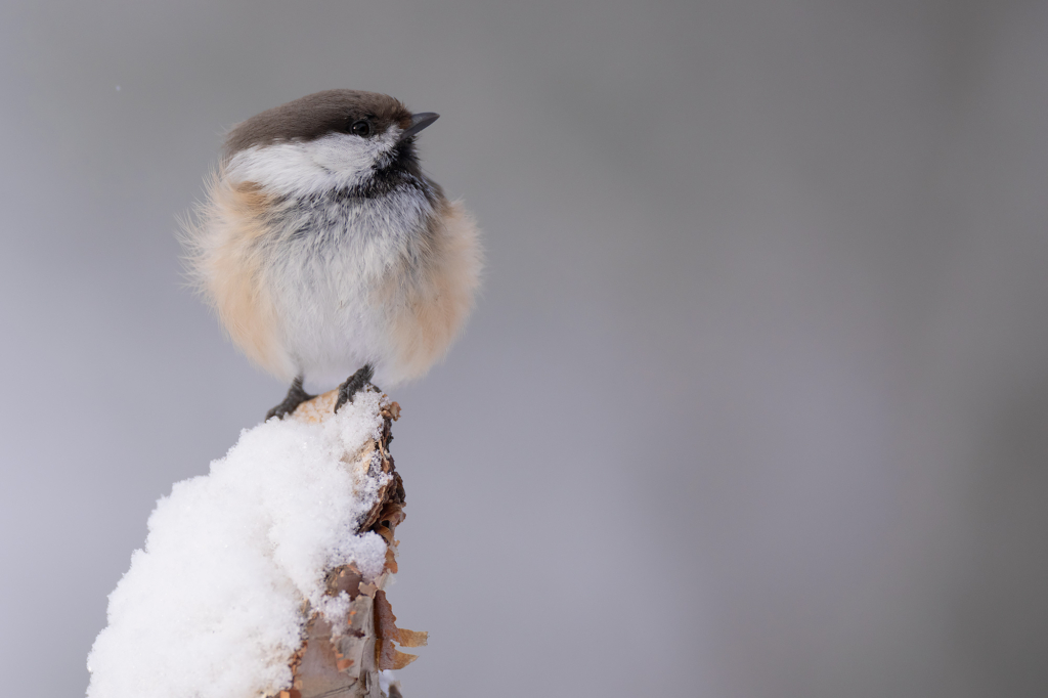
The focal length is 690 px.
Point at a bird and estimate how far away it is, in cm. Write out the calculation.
Location: (334, 247)
Edges: (282, 104), (384, 385)
Size in the image = √((384 - 282)² + (385 - 104)²) = 299 px
Physical size ≈ 6.3 cm
Distance = focal length × physical size / size in the image = 690 × 6.3 / 299 = 14.5 cm
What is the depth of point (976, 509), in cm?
20.7
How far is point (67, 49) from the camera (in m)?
0.202
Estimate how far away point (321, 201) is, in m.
0.144
